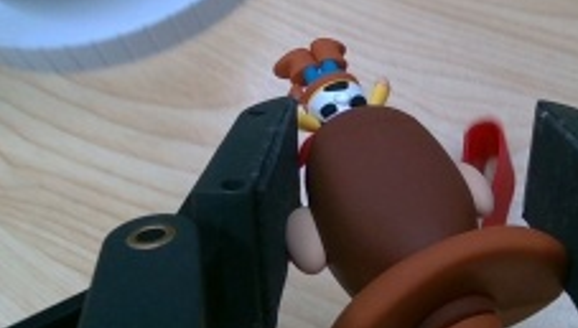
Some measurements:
Looking through the camera, the spot at pixel 174,69 is about 22.7 centimetres away.
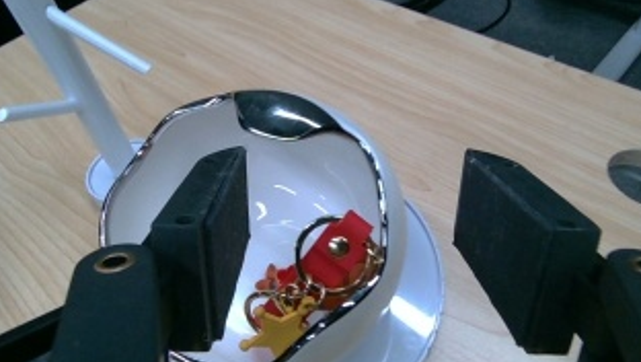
Looking through the camera, the spot at pixel 249,75 is about 38.9 centimetres away.
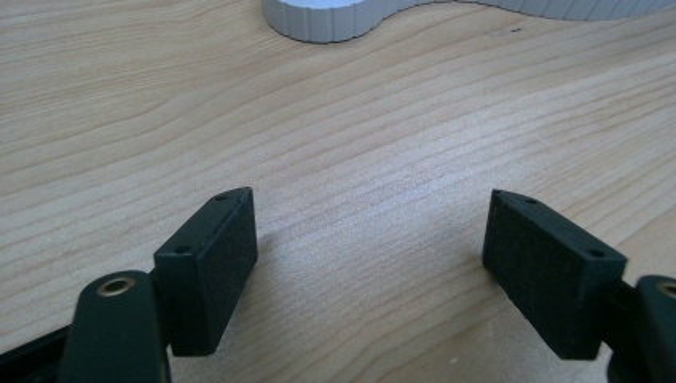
Looking through the camera, the spot at pixel 212,217 is about 8.5 centimetres away.
